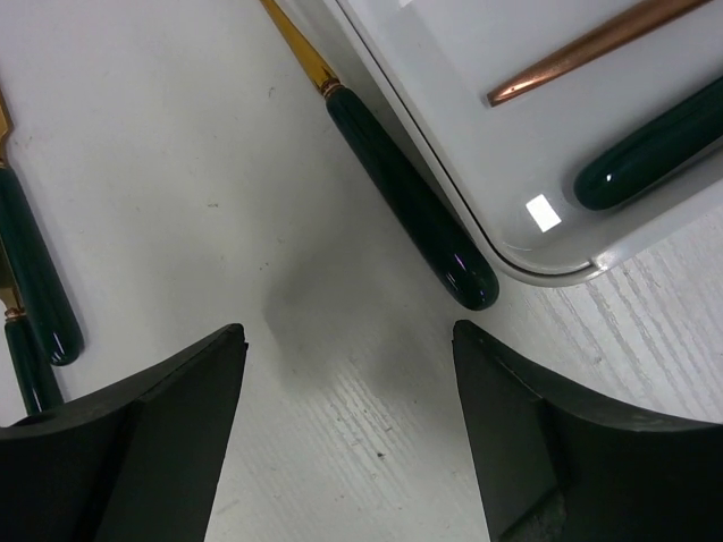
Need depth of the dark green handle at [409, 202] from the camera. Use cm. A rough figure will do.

14 cm

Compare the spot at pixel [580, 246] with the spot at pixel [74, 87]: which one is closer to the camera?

The spot at pixel [580, 246]

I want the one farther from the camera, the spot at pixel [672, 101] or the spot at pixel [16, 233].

The spot at pixel [16, 233]

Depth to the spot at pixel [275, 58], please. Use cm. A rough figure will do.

15 cm

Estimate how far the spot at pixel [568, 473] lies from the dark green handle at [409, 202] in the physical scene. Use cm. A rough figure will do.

9 cm

